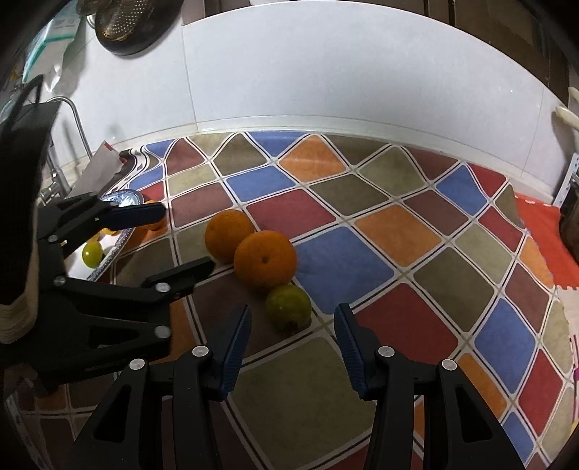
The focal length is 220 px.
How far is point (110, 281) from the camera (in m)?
0.166
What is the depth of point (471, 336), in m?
0.119
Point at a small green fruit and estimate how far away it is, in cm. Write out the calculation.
Pixel: (288, 307)
Edge pixels: (281, 286), (297, 332)
Span in the image = sqrt((297 - 281)^2 + (332 - 286)^2) = 49 px
Physical span: about 3.0 cm
Depth = focal length * physical span / span in the image = 220 * 3.0 / 49 = 13.5 cm
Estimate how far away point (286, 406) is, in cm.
10.4
